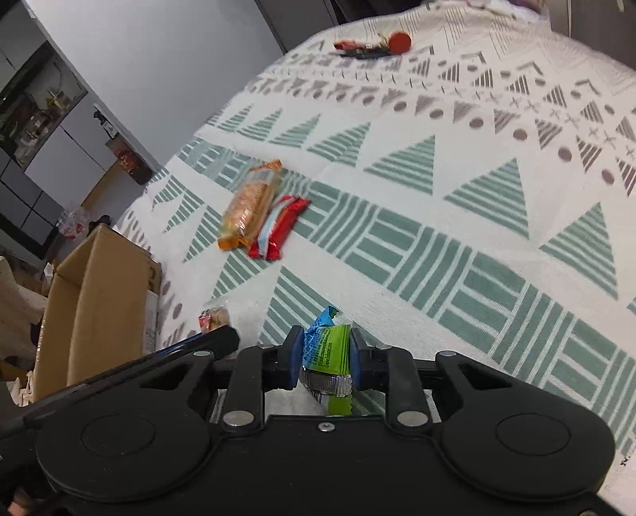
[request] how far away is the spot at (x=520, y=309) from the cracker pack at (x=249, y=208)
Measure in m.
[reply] ~0.237 m
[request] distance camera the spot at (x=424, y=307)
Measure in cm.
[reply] ~17.7 cm
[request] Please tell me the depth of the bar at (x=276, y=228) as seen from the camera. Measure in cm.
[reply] ~25.2 cm
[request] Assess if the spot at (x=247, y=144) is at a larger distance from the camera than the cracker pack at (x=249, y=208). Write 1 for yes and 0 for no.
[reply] 1
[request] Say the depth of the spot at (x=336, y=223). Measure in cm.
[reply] ~24.3 cm
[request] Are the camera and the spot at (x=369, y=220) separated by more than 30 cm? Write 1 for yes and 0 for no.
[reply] 0
